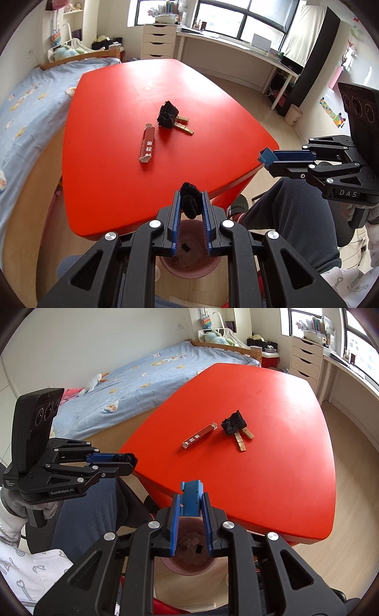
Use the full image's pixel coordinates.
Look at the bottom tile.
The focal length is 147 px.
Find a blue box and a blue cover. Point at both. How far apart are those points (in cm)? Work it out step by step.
Blue box: at (191, 498), depth ≈ 12.0 cm
Blue cover: at (146, 372), depth ≈ 100.2 cm
Difference in the image plane ≈ 84.6 cm
Depth difference = 100.2 − 12.0 = 88.2 cm
Straight-line distance = √(difference in the image plane² + depth difference²) = √(84.6² + 88.2²) = 122.2 cm
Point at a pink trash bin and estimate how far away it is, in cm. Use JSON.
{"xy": [189, 559], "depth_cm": 53.6}
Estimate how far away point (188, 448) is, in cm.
31.4
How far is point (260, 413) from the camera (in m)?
0.349
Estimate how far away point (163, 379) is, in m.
0.735
